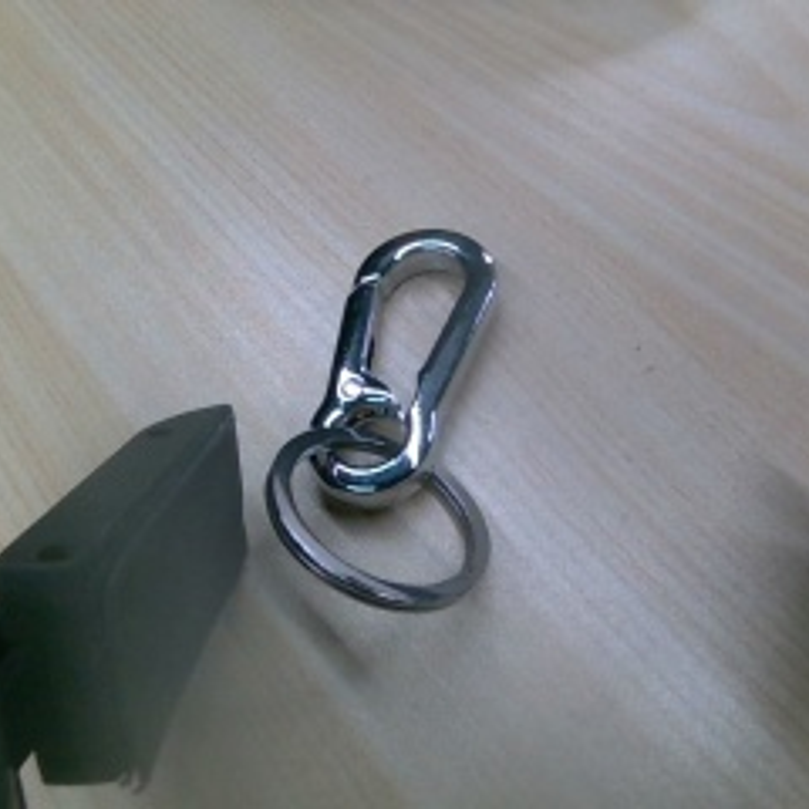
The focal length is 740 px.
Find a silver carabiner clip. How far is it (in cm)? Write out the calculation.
Location: (426, 251)
Endpoints: (338, 344), (448, 385)
Apparent span = √((448 - 338)² + (385 - 344)²) = 117 px
Actual span ≈ 1.9 cm
Distance from the camera = focal length · actual span / apparent span = 740 · 1.9 / 117 = 12.0 cm
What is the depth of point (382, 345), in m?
0.12
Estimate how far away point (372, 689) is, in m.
0.09
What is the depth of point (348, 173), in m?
0.14
